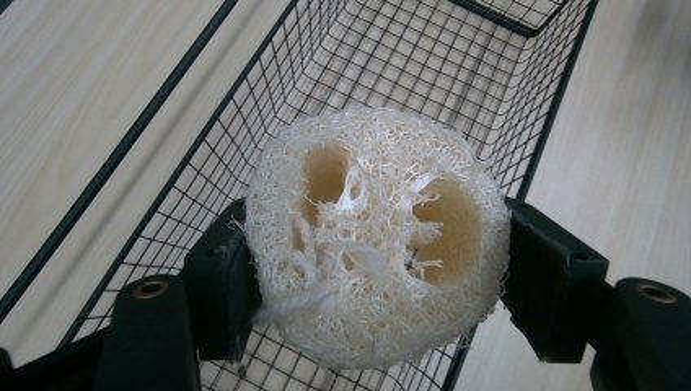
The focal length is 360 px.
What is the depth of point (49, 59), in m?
0.249
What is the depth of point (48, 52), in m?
0.251
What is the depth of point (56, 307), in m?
0.212
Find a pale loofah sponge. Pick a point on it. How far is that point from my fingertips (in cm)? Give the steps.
Where the fingertips would meet: pixel (375, 219), depth ≈ 11.4 cm
Pale loofah sponge: pixel (375, 245), depth ≈ 6.7 cm
Forward = object depth - fingertip depth = 6.7 - 11.4 = -4.7 cm
Right of the fingertips ≈ -0.4 cm
Down from the fingertips ≈ 0.2 cm
Distance = √(forward² + right² + down²) = √((-4.7)² + (-0.4)² + 0.2²) = 4.7 cm
